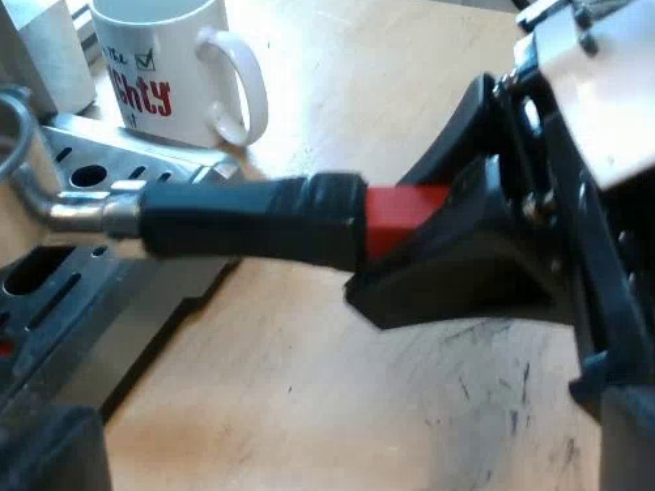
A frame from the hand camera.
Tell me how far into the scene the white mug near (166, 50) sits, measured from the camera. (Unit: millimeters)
475mm

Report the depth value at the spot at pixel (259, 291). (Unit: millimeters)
436mm

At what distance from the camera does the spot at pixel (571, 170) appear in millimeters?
196mm

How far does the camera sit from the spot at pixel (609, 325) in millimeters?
174mm

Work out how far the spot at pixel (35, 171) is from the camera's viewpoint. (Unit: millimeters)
245mm

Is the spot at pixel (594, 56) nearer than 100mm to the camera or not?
nope

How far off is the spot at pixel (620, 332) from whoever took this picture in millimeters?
172mm

